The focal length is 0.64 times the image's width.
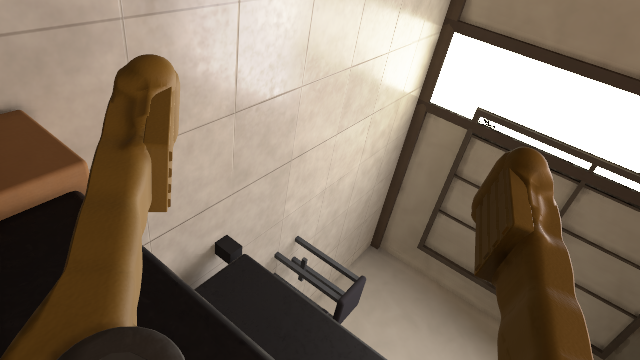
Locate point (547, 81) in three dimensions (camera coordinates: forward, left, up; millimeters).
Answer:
(3649, -2014, 872)

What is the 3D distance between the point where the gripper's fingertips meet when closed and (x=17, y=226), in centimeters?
116.3

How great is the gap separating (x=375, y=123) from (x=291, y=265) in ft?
4.864

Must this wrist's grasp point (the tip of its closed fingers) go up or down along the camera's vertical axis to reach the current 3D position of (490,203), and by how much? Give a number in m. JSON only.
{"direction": "down", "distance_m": 0.021}

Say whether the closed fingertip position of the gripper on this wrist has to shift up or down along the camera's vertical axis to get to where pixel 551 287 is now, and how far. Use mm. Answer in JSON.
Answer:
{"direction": "down", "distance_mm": 37}

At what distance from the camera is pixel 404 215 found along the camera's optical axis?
5.250 m

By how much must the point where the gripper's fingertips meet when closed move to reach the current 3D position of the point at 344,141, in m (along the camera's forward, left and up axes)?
(3.260, -0.196, 0.304)

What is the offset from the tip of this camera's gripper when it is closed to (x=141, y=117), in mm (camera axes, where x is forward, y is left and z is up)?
(-35, 49, 2)

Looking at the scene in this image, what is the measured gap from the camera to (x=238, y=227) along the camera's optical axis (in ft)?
8.828

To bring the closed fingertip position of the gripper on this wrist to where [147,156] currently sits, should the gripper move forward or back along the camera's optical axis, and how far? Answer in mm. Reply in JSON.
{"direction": "back", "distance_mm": 42}

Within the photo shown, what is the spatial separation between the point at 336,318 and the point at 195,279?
45.25 inches

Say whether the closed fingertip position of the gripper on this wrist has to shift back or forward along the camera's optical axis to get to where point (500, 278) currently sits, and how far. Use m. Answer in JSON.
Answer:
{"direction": "back", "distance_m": 0.026}

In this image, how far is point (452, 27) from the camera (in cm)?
389.9

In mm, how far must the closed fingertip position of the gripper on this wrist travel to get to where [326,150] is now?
3076

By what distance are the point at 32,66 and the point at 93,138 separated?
13.50 inches

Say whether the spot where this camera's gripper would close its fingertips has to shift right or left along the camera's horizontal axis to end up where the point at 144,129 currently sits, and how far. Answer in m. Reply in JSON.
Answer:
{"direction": "left", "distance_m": 0.048}

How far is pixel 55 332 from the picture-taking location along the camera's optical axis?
0.058 meters

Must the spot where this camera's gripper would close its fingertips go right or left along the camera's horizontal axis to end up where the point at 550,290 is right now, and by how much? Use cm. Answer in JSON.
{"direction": "right", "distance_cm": 4.5}

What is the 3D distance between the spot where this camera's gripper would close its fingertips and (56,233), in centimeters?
110.8

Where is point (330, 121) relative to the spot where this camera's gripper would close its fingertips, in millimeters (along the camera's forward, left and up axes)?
(2892, -71, 416)
